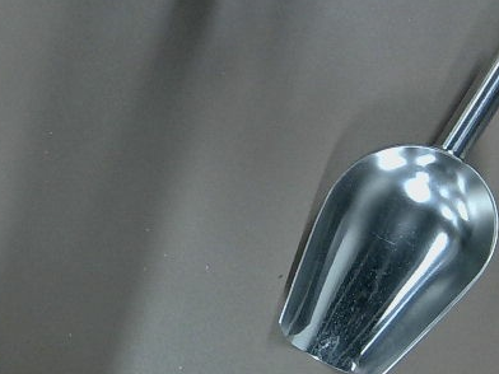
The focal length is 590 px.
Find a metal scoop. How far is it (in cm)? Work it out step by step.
Pixel: (402, 237)
Endpoints: (393, 146), (494, 242)
Span in the image = sqrt((494 - 393)^2 + (242 - 146)^2) = 139 px
True span ≈ 7.8 cm
Distance from the camera = focal length * true span / span in the image = 590 * 7.8 / 139 = 33.1 cm
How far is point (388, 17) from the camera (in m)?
0.364
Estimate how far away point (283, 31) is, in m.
0.362
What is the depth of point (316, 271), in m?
0.348
